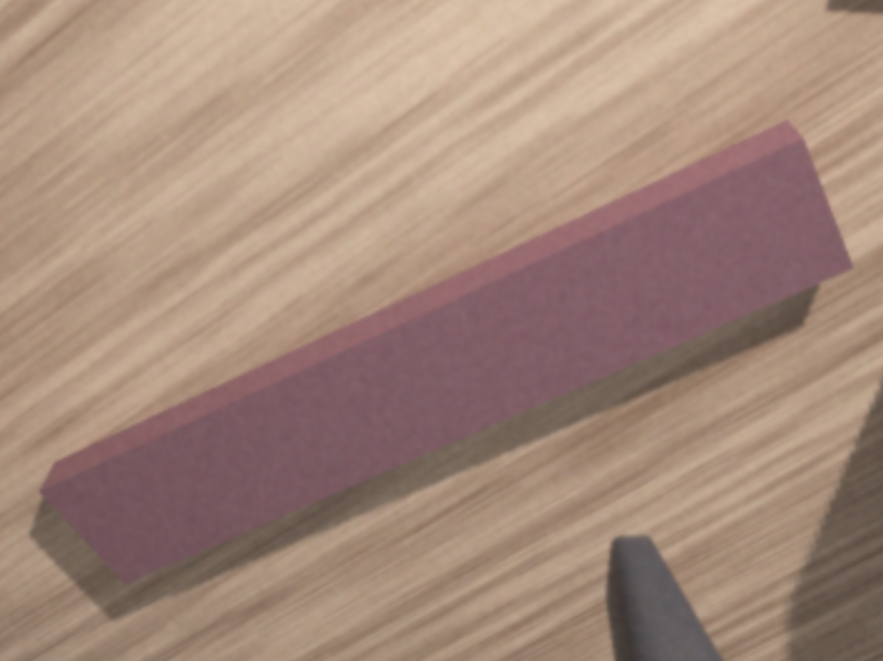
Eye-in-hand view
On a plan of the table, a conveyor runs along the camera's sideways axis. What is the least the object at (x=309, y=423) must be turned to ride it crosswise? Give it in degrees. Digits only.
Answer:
62
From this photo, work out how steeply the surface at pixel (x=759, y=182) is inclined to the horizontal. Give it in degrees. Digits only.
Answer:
0
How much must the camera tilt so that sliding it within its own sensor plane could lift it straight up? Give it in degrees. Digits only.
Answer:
58
